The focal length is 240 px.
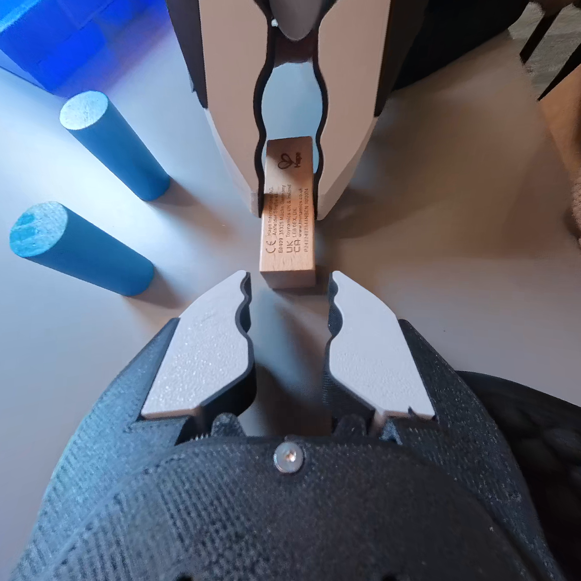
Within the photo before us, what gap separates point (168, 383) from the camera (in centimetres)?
6.8

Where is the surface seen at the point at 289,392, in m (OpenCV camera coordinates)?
(-0.001, 0.057, 0.137)

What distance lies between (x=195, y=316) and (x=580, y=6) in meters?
0.411

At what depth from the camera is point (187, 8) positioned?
3.66 inches

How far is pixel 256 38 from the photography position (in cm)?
9.7

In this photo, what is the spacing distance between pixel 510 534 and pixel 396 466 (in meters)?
0.021

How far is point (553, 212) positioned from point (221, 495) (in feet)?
0.731

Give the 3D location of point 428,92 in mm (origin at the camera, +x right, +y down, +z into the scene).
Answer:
(109, -156, 192)

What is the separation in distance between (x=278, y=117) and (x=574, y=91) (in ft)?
0.696

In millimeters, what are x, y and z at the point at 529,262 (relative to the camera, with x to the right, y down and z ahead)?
(141, -17, 144)

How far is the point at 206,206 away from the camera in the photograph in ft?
0.598

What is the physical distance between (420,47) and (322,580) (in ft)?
0.931

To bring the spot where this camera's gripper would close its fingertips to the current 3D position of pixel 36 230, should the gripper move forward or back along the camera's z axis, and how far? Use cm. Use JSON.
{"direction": "back", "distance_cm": 3.2}

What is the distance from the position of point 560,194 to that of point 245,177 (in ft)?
0.646

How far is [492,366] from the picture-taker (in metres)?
0.130

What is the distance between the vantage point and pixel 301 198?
5.53 inches

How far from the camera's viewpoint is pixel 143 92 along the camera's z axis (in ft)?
0.756

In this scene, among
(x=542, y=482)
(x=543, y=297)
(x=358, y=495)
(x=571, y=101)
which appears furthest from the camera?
(x=571, y=101)

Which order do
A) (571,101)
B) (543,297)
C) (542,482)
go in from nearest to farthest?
(542,482)
(543,297)
(571,101)

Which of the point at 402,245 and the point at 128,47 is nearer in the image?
the point at 402,245

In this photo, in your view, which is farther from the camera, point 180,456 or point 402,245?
point 402,245

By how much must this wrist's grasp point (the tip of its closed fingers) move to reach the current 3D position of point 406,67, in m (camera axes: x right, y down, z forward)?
(0.088, -0.160, 0.040)

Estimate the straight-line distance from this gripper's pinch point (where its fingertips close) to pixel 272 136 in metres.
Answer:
0.127

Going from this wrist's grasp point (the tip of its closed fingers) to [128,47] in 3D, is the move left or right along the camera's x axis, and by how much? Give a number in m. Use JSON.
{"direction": "left", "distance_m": 0.169}

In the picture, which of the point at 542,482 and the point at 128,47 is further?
the point at 128,47

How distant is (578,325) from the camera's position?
0.430 ft

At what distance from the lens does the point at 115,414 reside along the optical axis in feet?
0.199
